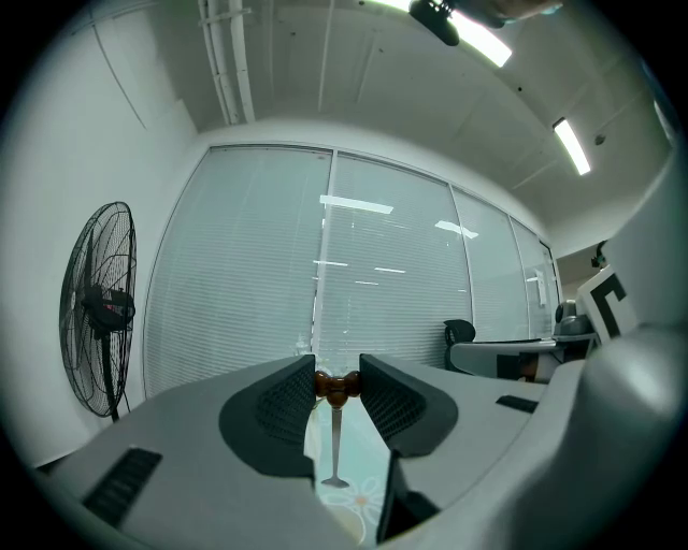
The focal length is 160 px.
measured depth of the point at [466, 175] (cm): 143.7
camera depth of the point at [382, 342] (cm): 83.8
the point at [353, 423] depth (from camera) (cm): 47.9
